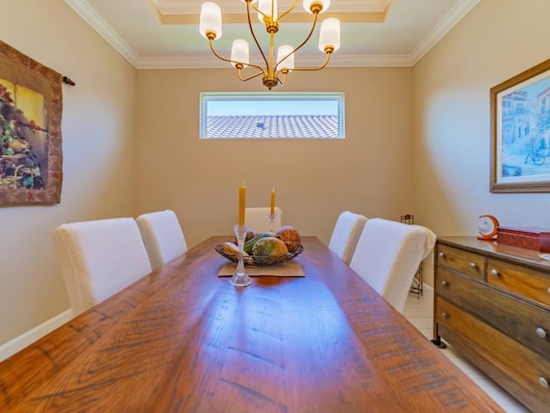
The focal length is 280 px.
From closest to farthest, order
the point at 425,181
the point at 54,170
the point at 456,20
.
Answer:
the point at 54,170 → the point at 456,20 → the point at 425,181

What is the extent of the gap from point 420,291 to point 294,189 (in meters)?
1.66

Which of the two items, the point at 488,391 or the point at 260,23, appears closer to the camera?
the point at 488,391

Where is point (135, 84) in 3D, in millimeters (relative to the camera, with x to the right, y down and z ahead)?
(-1607, -1401, 3131)

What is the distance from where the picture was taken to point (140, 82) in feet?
10.4

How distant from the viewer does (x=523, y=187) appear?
1.74 m

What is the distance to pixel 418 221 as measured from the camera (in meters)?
3.04

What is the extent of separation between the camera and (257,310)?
2.47 feet

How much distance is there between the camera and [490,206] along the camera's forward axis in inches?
80.0

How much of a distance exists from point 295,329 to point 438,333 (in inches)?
67.6

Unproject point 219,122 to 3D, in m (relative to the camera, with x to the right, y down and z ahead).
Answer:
(-0.65, -0.99, 3.23)

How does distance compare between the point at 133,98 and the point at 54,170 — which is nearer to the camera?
the point at 54,170

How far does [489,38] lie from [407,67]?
1153mm

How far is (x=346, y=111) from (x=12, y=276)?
326 cm

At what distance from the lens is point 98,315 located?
0.70 m

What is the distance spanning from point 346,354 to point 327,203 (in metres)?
2.69

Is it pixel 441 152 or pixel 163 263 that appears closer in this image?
pixel 163 263

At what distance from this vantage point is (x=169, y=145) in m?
3.16

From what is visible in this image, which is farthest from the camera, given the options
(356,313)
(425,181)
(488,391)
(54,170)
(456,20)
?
(425,181)

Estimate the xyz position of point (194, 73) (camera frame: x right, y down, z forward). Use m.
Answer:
(-0.92, -1.52, 3.14)

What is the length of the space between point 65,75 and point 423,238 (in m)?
2.69

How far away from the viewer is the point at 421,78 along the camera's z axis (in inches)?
117

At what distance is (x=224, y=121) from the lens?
10.6ft
